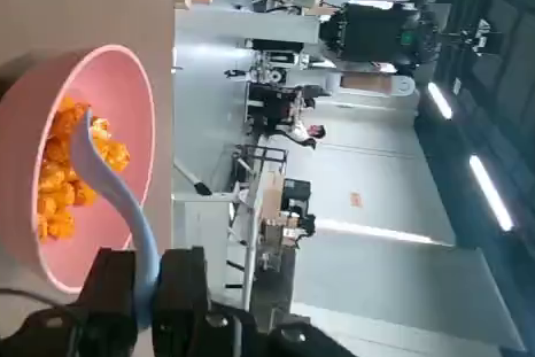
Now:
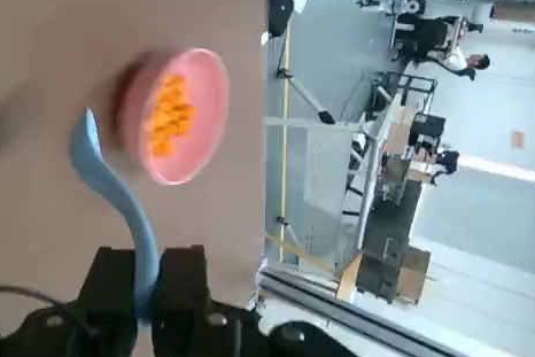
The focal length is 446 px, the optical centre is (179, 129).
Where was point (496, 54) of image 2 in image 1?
[328, 125]
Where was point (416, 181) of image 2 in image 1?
[290, 247]
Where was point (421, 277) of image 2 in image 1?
hidden
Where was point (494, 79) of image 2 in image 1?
[330, 148]
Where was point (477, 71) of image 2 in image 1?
[316, 141]
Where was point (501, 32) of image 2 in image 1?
[328, 107]
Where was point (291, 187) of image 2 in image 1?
hidden
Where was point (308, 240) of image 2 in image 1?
hidden
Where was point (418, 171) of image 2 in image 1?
[291, 236]
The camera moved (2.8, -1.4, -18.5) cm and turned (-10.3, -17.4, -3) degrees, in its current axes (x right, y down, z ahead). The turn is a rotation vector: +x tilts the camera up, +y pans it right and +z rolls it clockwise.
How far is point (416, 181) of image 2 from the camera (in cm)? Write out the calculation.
Match in image 1: (290, 247)
Lens distortion: small
Without the rotation = (290, 247) rotated by (10.3, 17.4, 3) degrees = (439, 183)
Disparity in x = 439 - 416 = 23 px
Pixels from centre = 439 - 179 = 260 px
Depth = (focal length * move right - pixels from centre * move ahead) / disparity = (446 * 2.8 - 260 * (-18.5)) / 23 = (1248.8 - (-4810)) / 23 = 6058.8 / 23 = 263.4 cm
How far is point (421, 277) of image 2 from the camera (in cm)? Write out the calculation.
Match in image 1: hidden, so can't triangulate
Depth by eye ~ 289.4 cm
